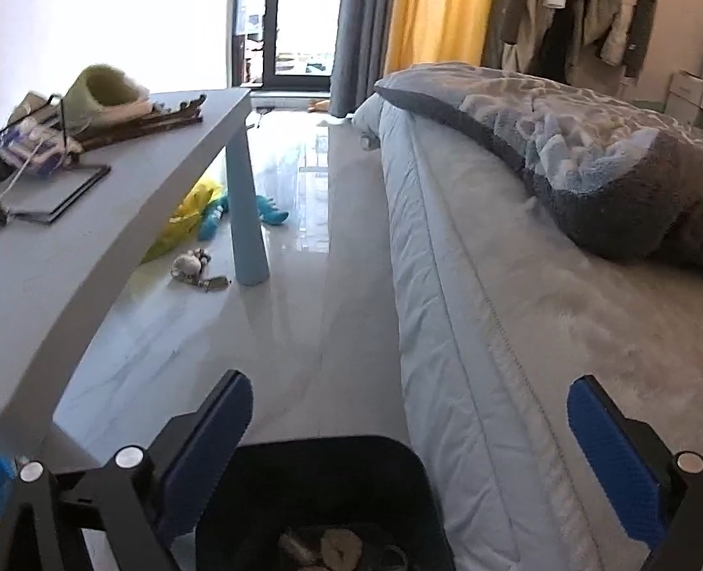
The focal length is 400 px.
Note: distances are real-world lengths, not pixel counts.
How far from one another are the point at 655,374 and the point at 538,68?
5.749 feet

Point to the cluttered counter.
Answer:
(24,289)

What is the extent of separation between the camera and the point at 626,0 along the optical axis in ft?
3.83

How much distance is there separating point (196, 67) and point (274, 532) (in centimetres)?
188.9

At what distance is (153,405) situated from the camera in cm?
68.8

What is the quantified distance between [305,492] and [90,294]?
341 millimetres

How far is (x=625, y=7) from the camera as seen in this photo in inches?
46.97

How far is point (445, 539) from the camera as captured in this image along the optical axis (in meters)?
0.28

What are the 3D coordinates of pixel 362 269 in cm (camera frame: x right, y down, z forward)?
(2.8, -4.2, 101.9)

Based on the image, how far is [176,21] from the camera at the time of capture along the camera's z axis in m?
1.28

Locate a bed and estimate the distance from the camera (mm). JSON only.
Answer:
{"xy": [635, 353], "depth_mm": 245}

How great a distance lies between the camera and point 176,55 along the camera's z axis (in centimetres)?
137.8

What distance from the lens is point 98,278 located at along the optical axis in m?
0.29

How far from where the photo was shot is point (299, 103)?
6.565ft

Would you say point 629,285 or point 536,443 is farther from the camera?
point 629,285

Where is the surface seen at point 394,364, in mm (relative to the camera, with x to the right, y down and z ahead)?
(85, 161, 793)

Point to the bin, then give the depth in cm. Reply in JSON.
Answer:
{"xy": [256, 489], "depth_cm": 41.1}

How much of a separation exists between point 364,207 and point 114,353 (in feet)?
2.80

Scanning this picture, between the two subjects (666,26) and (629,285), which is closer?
(629,285)

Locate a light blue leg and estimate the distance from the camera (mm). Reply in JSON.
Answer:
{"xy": [246, 218], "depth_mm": 864}

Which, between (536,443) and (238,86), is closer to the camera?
(536,443)
